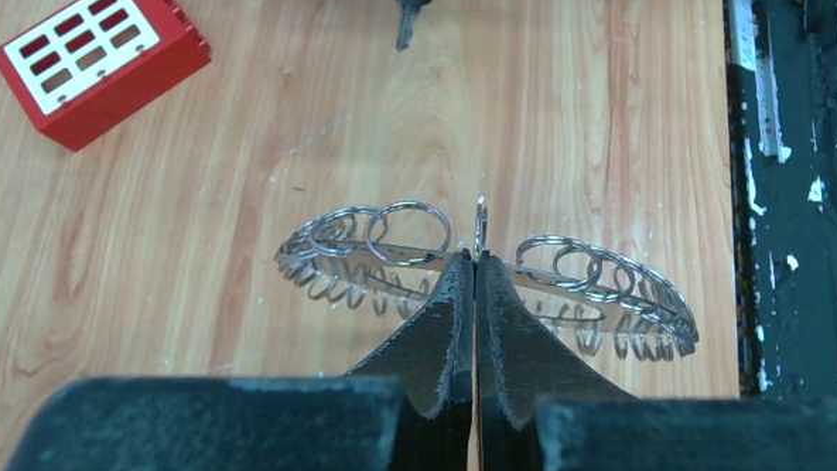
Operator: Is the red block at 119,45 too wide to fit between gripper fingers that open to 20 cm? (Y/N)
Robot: N
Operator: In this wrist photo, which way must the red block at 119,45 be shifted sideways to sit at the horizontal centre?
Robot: right
